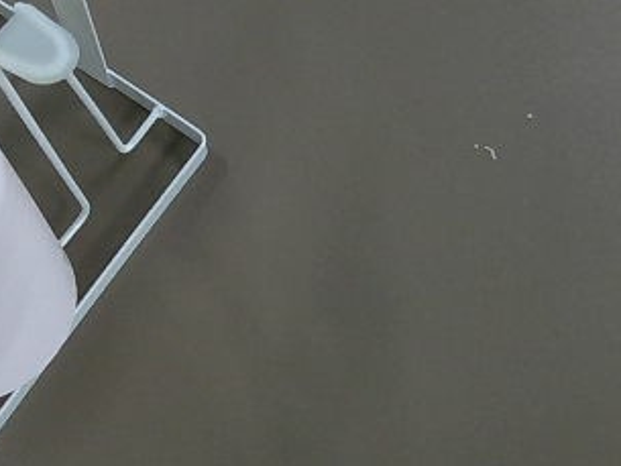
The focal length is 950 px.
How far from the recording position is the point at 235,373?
1.306 feet

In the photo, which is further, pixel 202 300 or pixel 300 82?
pixel 300 82

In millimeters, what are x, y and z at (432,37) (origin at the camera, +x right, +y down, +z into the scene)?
(57, -91, 450)

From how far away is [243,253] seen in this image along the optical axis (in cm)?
41.3

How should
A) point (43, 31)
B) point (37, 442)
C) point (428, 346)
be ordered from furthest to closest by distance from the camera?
1. point (428, 346)
2. point (37, 442)
3. point (43, 31)

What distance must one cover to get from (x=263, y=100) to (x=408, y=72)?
0.068 metres

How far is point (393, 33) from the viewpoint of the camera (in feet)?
1.474

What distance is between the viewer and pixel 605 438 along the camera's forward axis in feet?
1.321

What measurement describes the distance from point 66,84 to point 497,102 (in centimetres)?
19.8

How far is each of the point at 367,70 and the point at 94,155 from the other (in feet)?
0.430

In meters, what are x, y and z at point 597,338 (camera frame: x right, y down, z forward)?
(0.123, 0.046, 0.415)

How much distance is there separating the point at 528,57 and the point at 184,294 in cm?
19.4

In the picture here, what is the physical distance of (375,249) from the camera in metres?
0.419

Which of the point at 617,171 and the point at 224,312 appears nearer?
the point at 224,312

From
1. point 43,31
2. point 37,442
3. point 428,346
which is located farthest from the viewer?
point 428,346

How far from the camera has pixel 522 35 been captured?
0.454 meters

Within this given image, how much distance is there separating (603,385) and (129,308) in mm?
204

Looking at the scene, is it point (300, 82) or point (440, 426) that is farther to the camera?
point (300, 82)

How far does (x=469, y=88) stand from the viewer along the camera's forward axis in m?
0.444

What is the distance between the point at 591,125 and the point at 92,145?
227 mm

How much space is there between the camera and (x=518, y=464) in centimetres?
39.6

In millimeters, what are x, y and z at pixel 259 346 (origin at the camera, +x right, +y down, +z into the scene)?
(-22, 49, 402)

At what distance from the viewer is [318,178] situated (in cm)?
42.6
